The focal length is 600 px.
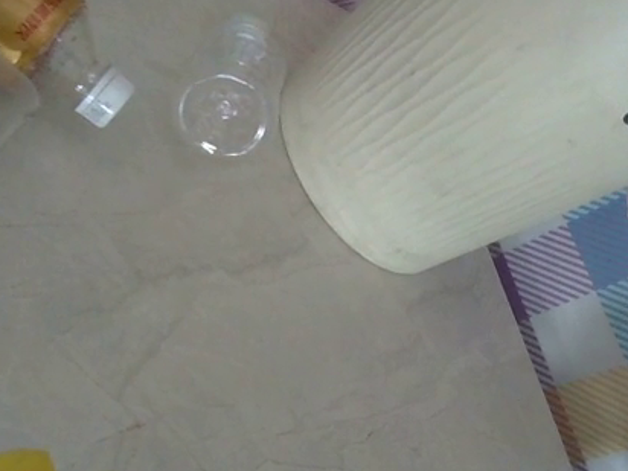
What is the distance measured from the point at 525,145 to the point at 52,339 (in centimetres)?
29.4

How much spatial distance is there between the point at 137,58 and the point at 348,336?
242 millimetres

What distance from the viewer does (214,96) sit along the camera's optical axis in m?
0.36

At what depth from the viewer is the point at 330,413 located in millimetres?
391

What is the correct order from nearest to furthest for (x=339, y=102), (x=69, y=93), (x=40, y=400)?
(x=40, y=400)
(x=69, y=93)
(x=339, y=102)

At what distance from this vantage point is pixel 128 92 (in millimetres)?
330

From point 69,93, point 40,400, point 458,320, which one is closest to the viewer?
point 40,400

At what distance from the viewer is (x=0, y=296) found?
0.28 m

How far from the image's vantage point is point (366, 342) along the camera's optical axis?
1.480 ft

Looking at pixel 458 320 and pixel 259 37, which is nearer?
pixel 259 37

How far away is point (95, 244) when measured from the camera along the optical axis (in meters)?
0.33

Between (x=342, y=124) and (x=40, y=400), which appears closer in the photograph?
(x=40, y=400)

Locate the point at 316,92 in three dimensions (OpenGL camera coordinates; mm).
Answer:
(2, 111, -469)

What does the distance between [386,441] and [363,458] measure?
0.03 metres

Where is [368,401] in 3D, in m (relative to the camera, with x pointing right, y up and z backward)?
(0.039, -0.119, -0.422)

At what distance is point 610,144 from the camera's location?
0.36m

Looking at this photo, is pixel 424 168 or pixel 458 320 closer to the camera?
pixel 424 168

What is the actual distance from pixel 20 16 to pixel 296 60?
309mm

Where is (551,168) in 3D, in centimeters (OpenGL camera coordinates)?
(15.6, 4.4, -38.6)

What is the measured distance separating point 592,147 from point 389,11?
6.63 inches

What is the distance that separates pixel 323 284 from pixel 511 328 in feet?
0.95

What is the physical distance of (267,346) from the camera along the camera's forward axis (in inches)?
14.93

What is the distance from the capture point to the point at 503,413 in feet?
1.80
